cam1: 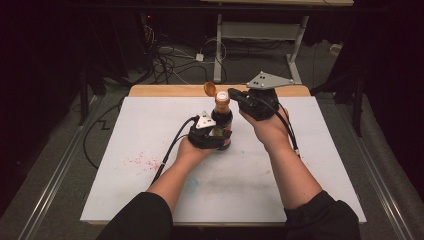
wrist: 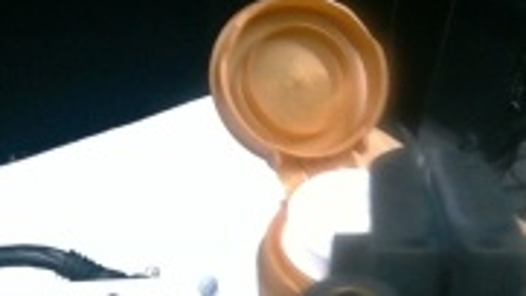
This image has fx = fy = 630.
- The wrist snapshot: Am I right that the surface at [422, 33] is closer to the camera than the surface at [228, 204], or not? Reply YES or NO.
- NO
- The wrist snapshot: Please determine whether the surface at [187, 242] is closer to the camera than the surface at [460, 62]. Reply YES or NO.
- YES
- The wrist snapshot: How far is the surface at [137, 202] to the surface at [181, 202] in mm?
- 32 mm
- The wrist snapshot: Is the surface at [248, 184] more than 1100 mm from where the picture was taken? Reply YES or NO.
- NO
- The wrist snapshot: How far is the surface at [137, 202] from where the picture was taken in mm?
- 497 mm
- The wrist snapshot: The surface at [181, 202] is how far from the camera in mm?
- 498 mm
